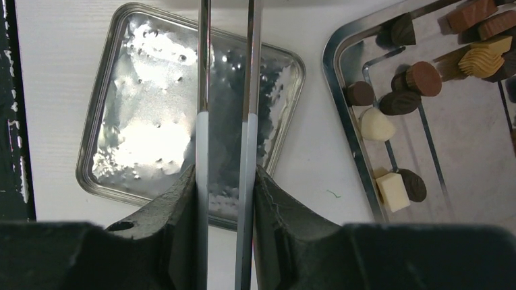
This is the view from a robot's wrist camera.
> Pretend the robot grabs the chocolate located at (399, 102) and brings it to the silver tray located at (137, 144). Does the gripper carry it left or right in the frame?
left
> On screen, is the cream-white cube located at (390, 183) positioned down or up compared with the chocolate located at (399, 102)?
down
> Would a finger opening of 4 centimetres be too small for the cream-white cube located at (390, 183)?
no
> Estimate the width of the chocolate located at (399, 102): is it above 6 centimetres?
no
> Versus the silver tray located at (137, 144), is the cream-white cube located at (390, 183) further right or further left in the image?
right
